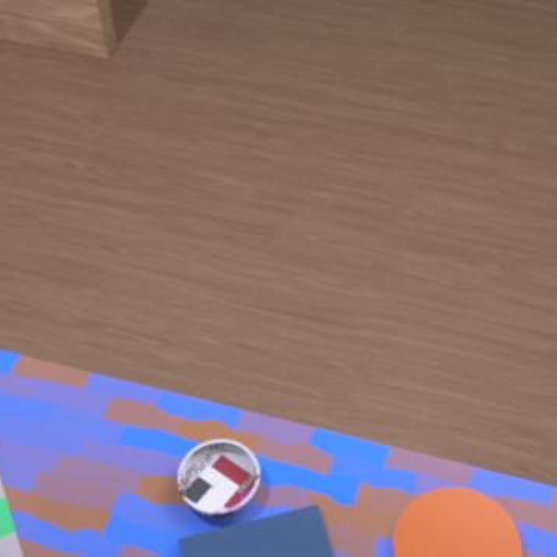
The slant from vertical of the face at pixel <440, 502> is 90 degrees.
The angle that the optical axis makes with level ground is 51 degrees.
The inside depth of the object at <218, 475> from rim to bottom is 7 mm.
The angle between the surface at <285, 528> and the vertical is 90 degrees.
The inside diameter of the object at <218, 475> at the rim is 54 mm.
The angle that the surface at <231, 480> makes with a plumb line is 90 degrees.
